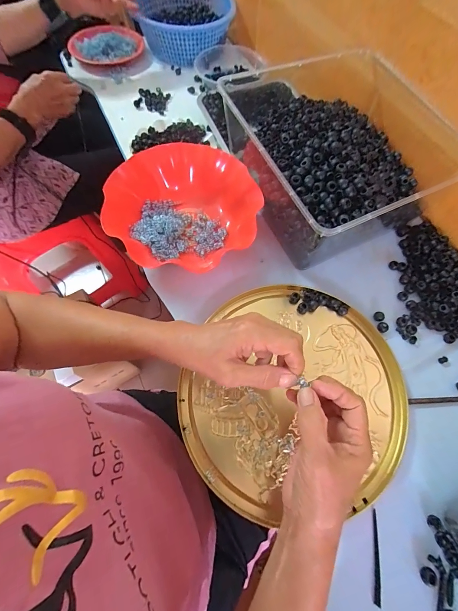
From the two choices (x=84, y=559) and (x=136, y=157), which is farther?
(x=136, y=157)

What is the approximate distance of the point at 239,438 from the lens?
14.50 inches

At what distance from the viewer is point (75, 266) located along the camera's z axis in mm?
1270

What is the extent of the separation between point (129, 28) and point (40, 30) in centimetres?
22.0

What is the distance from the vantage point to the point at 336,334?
1.385ft

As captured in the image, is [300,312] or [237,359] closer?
[237,359]

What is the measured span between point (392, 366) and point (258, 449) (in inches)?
8.51

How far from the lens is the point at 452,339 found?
0.41 m

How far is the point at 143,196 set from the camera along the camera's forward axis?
48.2cm

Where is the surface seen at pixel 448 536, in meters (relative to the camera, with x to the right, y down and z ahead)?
(0.251, 0.262, 0.319)

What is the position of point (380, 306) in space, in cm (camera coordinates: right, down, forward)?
(24.2, 0.1, 43.9)

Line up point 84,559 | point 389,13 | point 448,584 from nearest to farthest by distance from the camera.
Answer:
point 84,559, point 448,584, point 389,13

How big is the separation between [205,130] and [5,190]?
1.521ft

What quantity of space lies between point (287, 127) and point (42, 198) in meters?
0.58

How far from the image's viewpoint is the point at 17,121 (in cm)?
58.9

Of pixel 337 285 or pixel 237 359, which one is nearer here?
pixel 237 359

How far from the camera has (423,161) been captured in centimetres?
45.4

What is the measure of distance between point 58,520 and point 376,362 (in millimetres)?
383

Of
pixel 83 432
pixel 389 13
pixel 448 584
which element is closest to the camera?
pixel 83 432

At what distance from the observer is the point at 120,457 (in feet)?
0.83

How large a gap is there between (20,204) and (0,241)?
112mm

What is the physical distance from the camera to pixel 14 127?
1.968 ft

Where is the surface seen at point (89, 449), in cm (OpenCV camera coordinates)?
(-9.9, 10.3, 22.3)
